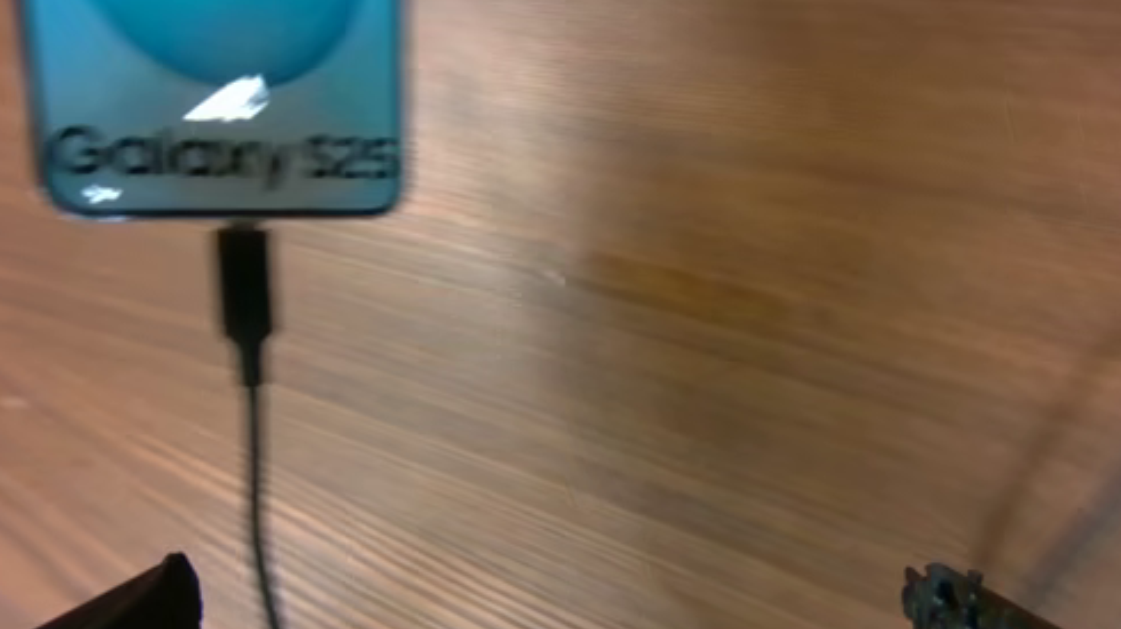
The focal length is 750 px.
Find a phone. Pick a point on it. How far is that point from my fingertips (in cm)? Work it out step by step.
Where the fingertips would meet: pixel (556, 604), depth ~ 9.5 cm
Phone: pixel (211, 28), depth ~ 14.2 cm
Ahead = object depth - fingertip depth = 14.2 - 9.5 = 4.7 cm
Right of the fingertips ~ -6.7 cm
Down from the fingertips ~ -9.3 cm
Distance = sqrt(ahead**2 + right**2 + down**2) = sqrt(4.7**2 + (-6.7)**2 + (-9.3)**2) = 12.4 cm
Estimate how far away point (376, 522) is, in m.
0.323
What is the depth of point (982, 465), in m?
0.229
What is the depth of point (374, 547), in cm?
32.3
